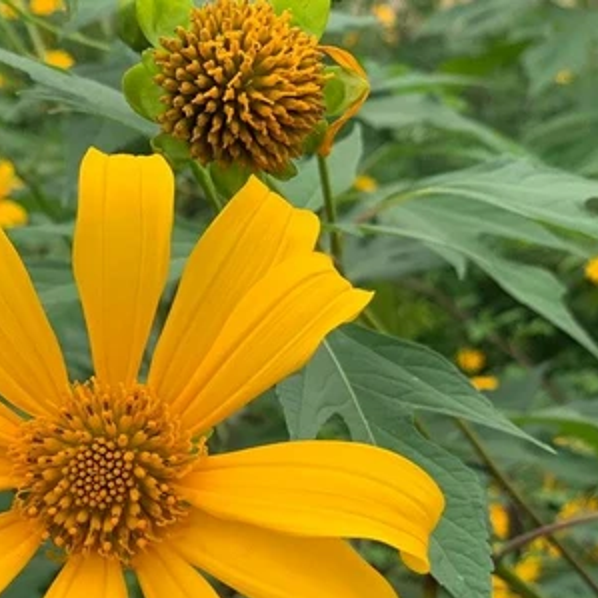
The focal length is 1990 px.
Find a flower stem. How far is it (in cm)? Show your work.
Location: (331, 211)
Edges: (321, 155), (341, 267)
Span in pixels = √((341 - 321)² + (267 - 155)²) = 114 px
Real span ≈ 2.1 cm
Distance = focal length × real span / span in pixels = 1990 × 2.1 / 114 = 36.7 cm
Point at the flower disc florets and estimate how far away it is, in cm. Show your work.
Location: (105, 471)
Edges: (29, 517), (179, 425)
Span in pixels = √((179 - 29)² + (517 - 425)²) = 176 px
Real span ≈ 3.1 cm
Distance = focal length × real span / span in pixels = 1990 × 3.1 / 176 = 35.1 cm
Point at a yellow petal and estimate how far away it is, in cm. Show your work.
Location: (323, 493)
Edges: (179, 481), (443, 509)
Span in pixels = √((443 - 179)² + (509 - 481)²) = 265 px
Real span ≈ 4.2 cm
Distance = focal length × real span / span in pixels = 1990 × 4.2 / 265 = 31.5 cm
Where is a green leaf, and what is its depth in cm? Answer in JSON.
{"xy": [55, 81], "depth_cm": 34.5}
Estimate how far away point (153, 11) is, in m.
0.346
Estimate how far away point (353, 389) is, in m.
0.352
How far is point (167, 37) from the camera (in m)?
0.345
